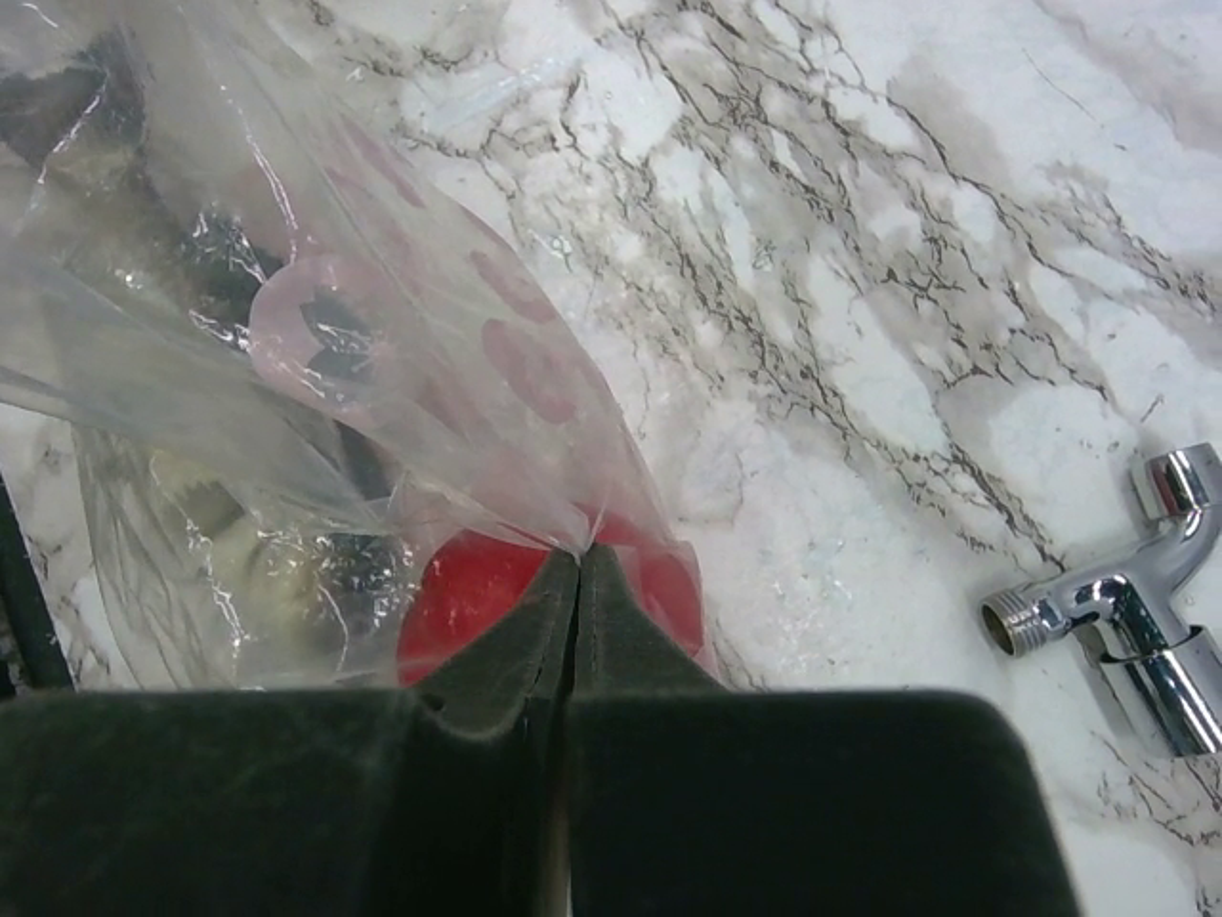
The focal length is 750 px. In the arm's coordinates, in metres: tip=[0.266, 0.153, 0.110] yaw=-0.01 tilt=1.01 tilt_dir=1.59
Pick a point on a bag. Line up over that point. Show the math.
Bag: at (197, 316)
Spot straight below the gripper: (613, 563)
Offset right in the picture ≈ -0.139 m
Offset up in the picture ≈ 0.085 m
Picture right, in the arm's axes = (cos(yaw), sin(yaw)) = (cos(-0.01), sin(-0.01)) = (1.000, -0.010)
Picture up, in the arm's axes = (-sin(yaw), cos(yaw)) = (0.010, 1.000)
Move = offset right × picture right + offset up × picture up = -0.139 × (1.000, -0.010) + 0.085 × (0.010, 1.000) = (-0.138, 0.086) m
Goal = tip + move = (0.266, 0.153) + (-0.138, 0.086) = (0.128, 0.239) m
Distance to move = √((-0.138)² + 0.086²) = 0.163 m
Lined up to begin with (within 0.02 m)? 0.163 ≥ 0.02, so no
